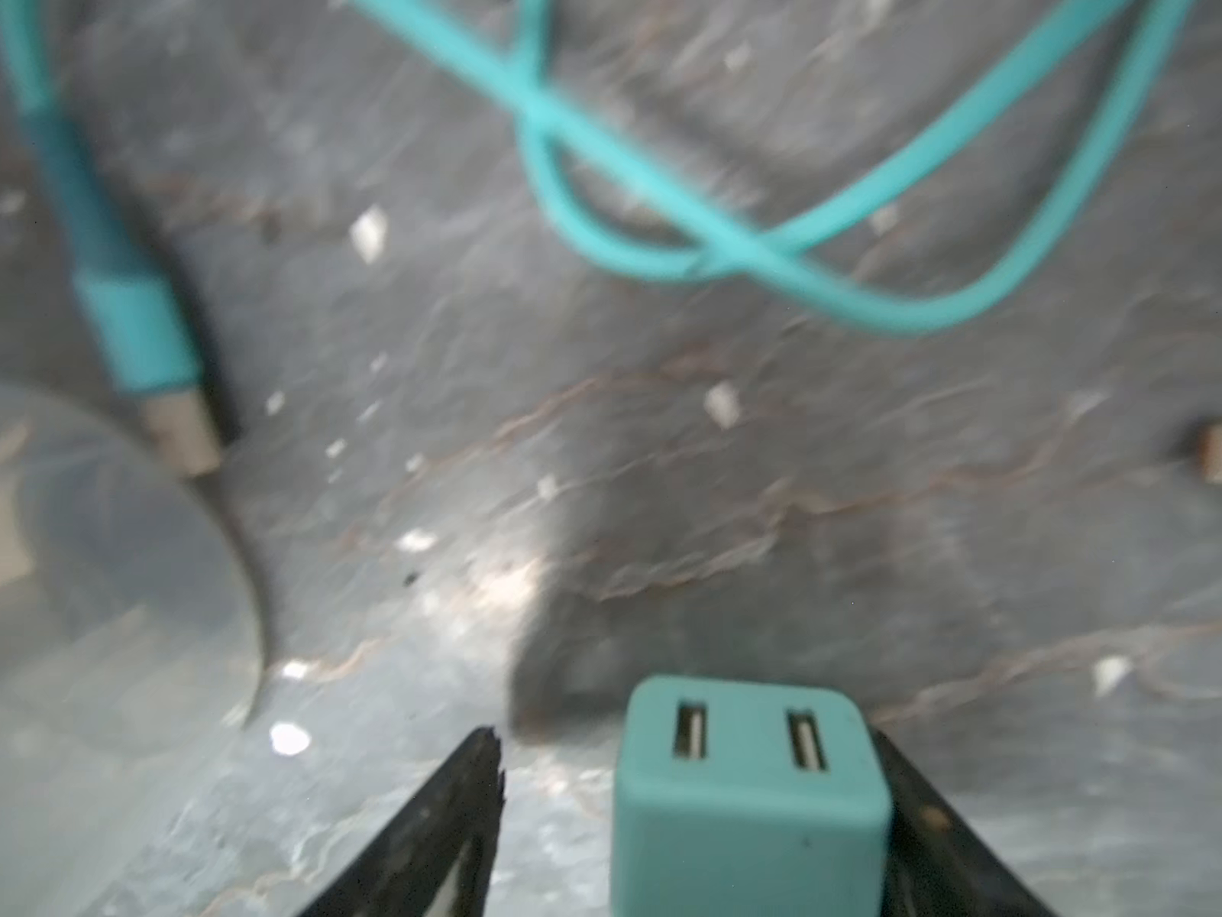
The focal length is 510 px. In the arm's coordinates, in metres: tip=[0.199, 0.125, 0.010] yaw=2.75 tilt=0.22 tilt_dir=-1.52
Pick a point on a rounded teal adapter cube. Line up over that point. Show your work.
Rounded teal adapter cube: pixel (751, 807)
Where the gripper would land: (687, 734)
Error right in the image ≈ 0.011 m
Error up in the image ≈ 0.014 m, after correcting for the viewing angle (in raw pixels, the point is below the landing spot)
Image right, in the arm's axes = (cos(yaw), sin(yaw)) = (cos(2.75), sin(2.75)) = (-0.924, 0.382)
Image up, in the arm's axes = (-sin(yaw), cos(yaw)) = (-0.382, -0.924)
Move = error right * image right + error up * image up = 0.011 * (-0.924, 0.382) + 0.014 * (-0.382, -0.924) = (-0.016, -0.009) m
New position = tip + move = (0.199, 0.125) + (-0.016, -0.009) = (0.183, 0.116) m
Length of the move = sqrt((-0.016)^2 + (-0.009)^2) = 0.018 m
Lined up to begin with (within 0.02 m)? 0.018 < 0.02, so yes
